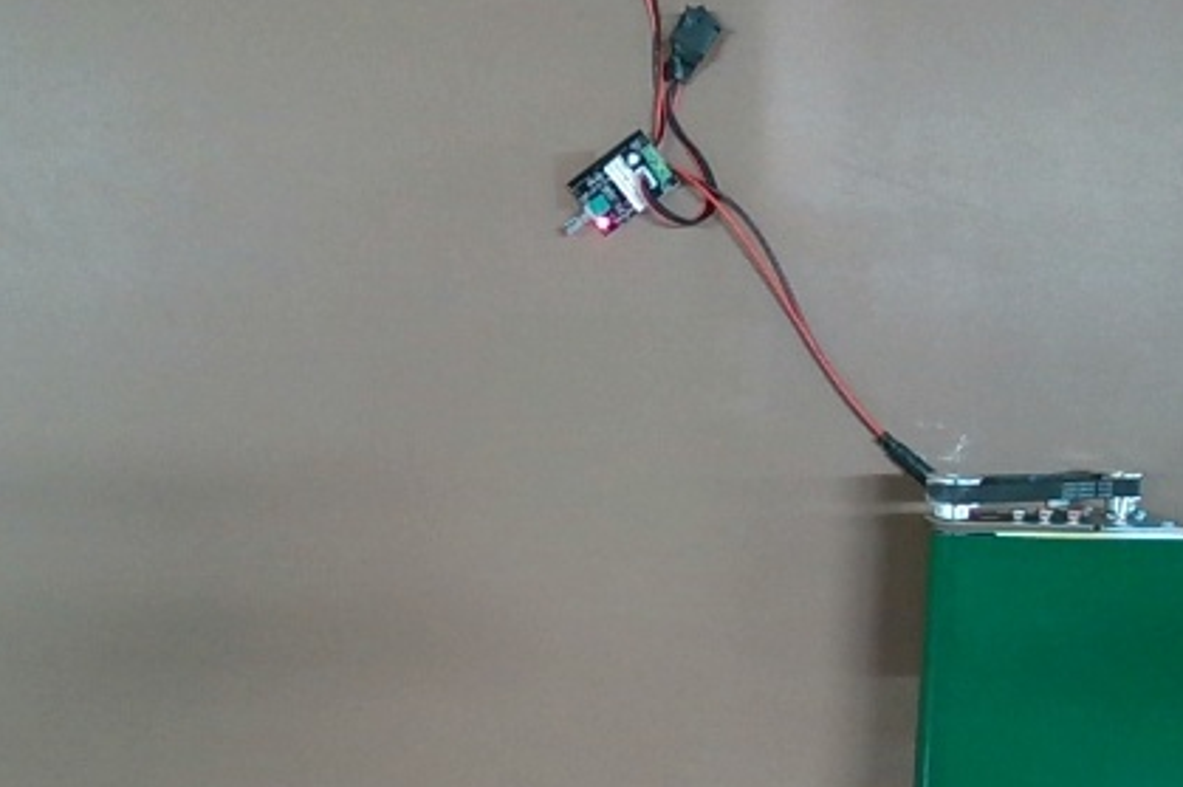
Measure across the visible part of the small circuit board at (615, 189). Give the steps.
Actual size ≈ 6.3 cm
Opposite edges: (565, 227), (660, 156)
Size in pixels = √((660 - 565)² + (227 - 156)²) = 119 px
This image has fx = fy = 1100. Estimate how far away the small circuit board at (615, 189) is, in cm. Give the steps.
Distance from the camera = focal length · actual size / size in pixels = 1100 · 6.3 / 119 = 58.2 cm
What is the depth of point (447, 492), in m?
0.619
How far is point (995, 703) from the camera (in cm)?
56.4
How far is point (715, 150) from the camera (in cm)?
59.5
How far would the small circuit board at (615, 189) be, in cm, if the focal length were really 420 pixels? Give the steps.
Distance from the camera = focal length · actual size / size in pixels = 420 · 6.3 / 119 = 22.2 cm
